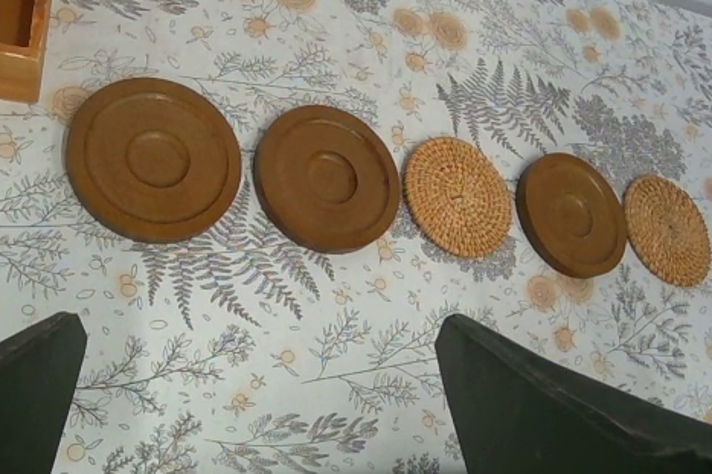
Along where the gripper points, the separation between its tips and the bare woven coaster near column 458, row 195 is 243 millimetres.
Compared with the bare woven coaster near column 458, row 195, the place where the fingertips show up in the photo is lower.
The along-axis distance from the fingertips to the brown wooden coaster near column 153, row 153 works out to 206 millimetres.
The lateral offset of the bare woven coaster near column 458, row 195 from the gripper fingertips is 146 millimetres right.
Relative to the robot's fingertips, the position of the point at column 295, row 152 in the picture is higher.
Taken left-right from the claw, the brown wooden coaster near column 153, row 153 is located 71 millimetres left.
